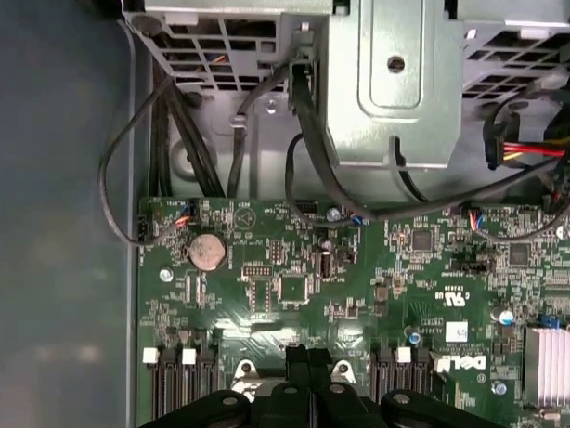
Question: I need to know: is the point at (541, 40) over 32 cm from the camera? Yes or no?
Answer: No

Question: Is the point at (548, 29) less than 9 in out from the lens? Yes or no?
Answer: Yes

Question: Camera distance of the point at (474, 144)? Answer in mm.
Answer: About 227 mm from the camera.

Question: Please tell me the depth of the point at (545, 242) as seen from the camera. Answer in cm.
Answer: The depth is 21.5 cm.

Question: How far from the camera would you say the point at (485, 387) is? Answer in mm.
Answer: That's 213 mm.

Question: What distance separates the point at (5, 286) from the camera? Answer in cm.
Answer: Estimated at 11.0 cm.

